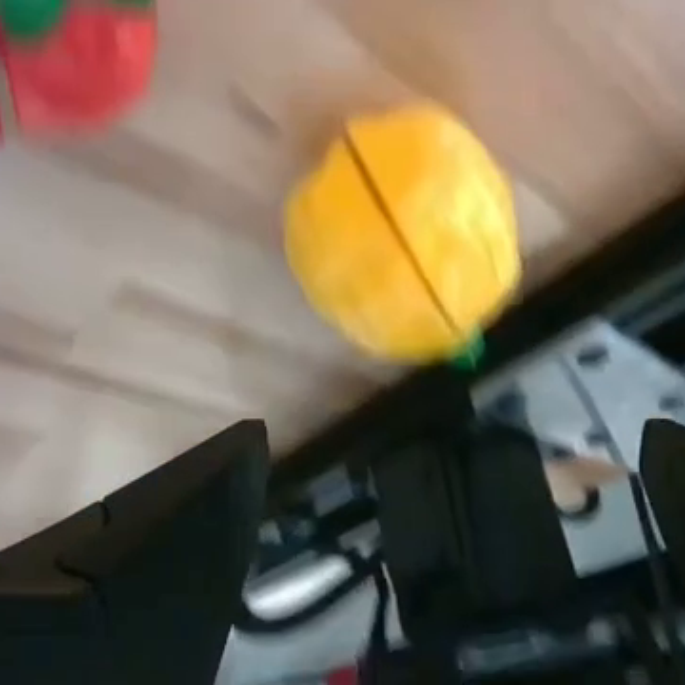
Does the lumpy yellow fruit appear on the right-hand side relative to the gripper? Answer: Nope.
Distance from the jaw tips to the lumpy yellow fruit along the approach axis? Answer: 1.3 centimetres.
